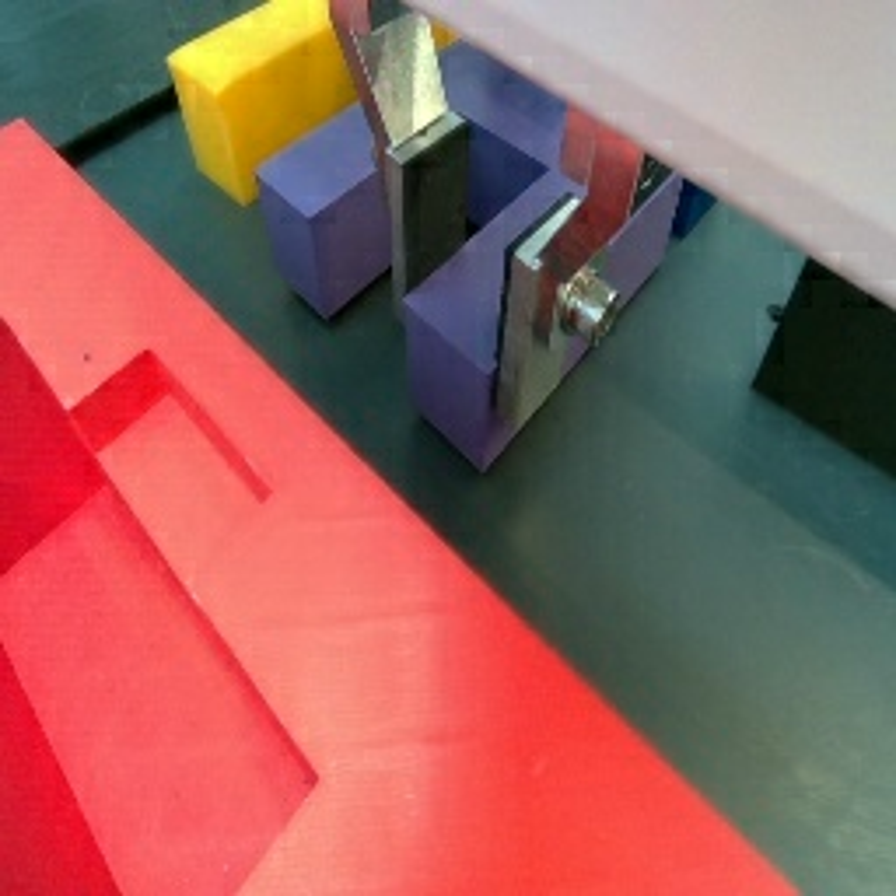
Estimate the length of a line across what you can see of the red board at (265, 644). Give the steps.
Real size ≈ 8.4 cm
Endpoints: (92, 820), (405, 504)
Size in the image = √((405 - 92)² + (820 - 504)²) = 445 px
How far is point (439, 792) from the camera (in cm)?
6.8
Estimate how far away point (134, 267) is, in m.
0.120
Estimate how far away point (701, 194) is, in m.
0.203
